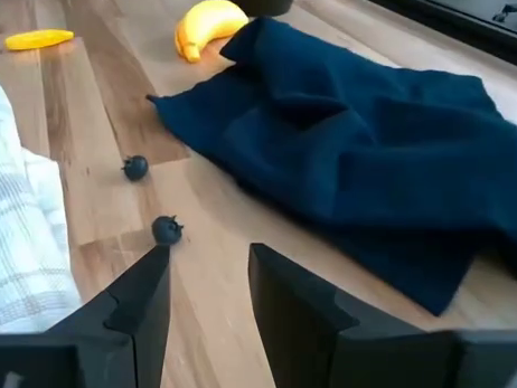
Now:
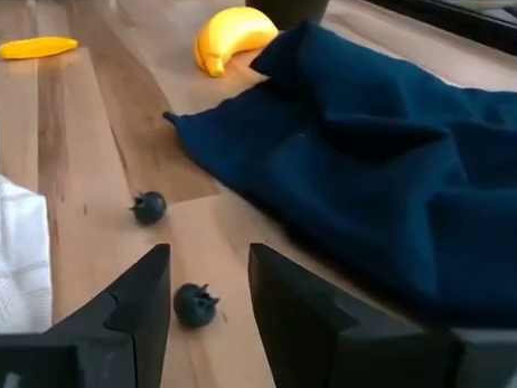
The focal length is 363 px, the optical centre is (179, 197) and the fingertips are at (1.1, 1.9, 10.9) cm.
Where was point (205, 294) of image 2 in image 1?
[173, 222]
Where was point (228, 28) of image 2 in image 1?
[202, 20]
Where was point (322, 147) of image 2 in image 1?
[268, 119]
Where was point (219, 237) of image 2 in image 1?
[188, 188]
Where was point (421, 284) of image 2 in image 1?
[322, 210]
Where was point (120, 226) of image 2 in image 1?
[114, 182]
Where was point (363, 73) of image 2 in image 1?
[302, 60]
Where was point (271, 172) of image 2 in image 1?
[228, 140]
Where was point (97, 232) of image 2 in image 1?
[97, 187]
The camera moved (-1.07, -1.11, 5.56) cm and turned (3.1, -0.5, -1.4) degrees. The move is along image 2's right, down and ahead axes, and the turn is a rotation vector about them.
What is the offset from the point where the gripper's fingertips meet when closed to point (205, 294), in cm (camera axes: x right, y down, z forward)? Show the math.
Same point in image 1: (173, 222)
Lens distortion: small
Without the rotation = (173, 222) rotated by (-3.1, 0.5, 1.4) degrees = (175, 242)
Parallax in y = 242 - 294 = -52 px
Pixels from centre = 242 - 197 = 45 px
Depth = (focal length * move down - pixels from centre * move ahead) / parallax = (363 * (-1.11) - 45 * 5.56) / (-52) = (-402.93 - 250.2) / (-52) = -653.13 / (-52) = 12.6 cm
Right of the camera = (x - centre x) * depth / focal length = (205 - 179) * 12.6 / 363 = 0.9 cm
Down from the camera = (y - centre y) * depth / focal length = (294 - 197) * 12.6 / 363 = 3.4 cm
Offset = (right, down, depth) - fingertips = (0.9, 3.4, 12.6) - (1.1, 1.9, 10.9) = (-0.2, 1.5, 1.7) cm
Between the fingers? no
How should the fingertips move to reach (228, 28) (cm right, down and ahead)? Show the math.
Same point in image 1: (202, 20)
Lens distortion: small
Without the rotation = (202, 20) rotated by (-3.1, 0.5, 1.4) degrees = (209, 44)
Parallax in x = 209 - 228 = -19 px
Pixels from centre = 209 - 179 = 30 px
Depth = (focal length * move right - pixels from centre * move ahead) / parallax = (363 * (-1.07) - 30 * 5.56) / (-19) = (-388.41 - 166.8) / (-19) = -555.21 / (-19) = 29.2 cm
Right of the camera = (x - centre x) * depth / focal length = (228 - 179) * 29.2 / 363 = 3.9 cm
Down from the camera = (y - centre y) * depth / focal length = (28 - 197) * 29.2 / 363 = -13.6 cm
Offset = (right, down, depth) - fingertips = (3.9, -13.6, 29.2) - (1.1, 1.9, 10.9) = (2.8, -15.5, 18.3) cm
Between the fingers? no
